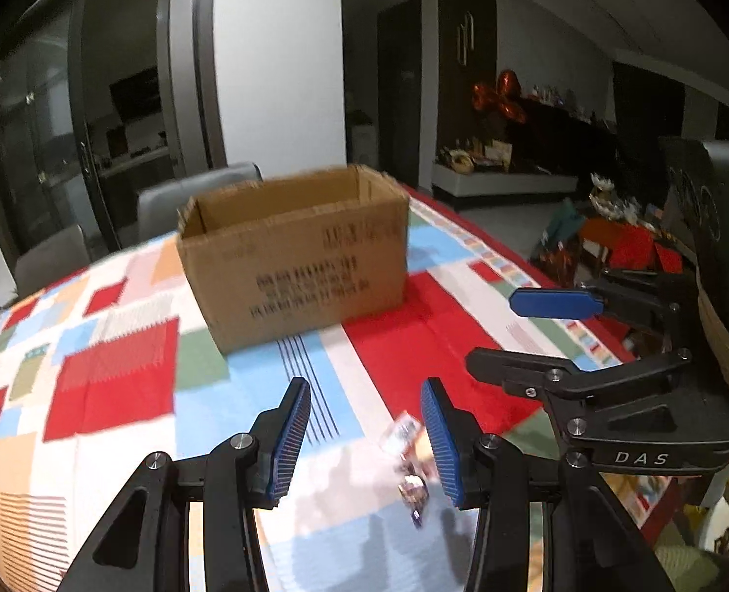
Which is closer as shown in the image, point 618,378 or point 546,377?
point 618,378

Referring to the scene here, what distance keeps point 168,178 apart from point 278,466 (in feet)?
11.557

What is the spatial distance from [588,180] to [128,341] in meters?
4.450

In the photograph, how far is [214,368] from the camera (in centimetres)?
30.8

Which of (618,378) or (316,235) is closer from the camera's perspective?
(618,378)

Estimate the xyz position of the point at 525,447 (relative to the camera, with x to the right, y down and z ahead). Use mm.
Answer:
(151, 140, 226)

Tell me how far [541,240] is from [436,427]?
0.688 m

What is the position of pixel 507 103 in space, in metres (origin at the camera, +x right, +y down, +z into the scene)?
(1.251, -1.716, 2.035)

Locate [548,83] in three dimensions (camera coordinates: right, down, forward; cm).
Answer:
(202.0, -237.6, 222.4)

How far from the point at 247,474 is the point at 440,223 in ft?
1.947

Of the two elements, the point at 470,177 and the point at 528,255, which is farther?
the point at 470,177

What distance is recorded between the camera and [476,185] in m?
2.291

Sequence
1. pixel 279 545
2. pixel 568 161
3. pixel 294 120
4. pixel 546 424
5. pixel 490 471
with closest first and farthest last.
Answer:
1. pixel 490 471
2. pixel 279 545
3. pixel 546 424
4. pixel 294 120
5. pixel 568 161

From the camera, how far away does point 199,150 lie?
1214 mm

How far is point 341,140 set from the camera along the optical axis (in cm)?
138.2

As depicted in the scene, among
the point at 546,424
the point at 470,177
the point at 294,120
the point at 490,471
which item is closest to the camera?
the point at 490,471

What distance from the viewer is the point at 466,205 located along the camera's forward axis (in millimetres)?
2526

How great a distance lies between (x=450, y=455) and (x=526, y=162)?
336.7 cm

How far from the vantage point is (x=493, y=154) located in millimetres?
2370

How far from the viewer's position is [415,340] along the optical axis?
13.39 inches

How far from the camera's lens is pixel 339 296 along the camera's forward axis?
0.329m

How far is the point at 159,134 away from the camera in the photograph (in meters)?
2.489

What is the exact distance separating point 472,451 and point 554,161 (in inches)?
146.47
